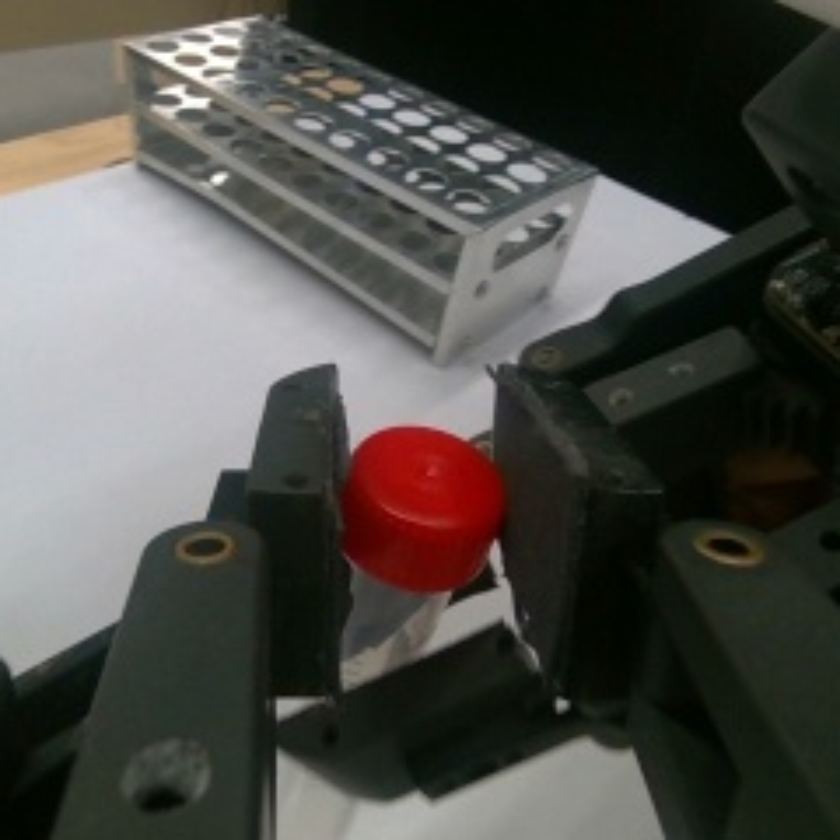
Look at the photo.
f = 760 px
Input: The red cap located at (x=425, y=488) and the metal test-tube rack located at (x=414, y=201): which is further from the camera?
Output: metal test-tube rack
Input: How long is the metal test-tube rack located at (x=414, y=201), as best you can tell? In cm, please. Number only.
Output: 25.8
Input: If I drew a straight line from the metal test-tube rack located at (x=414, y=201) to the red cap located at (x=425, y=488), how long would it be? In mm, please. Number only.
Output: 249
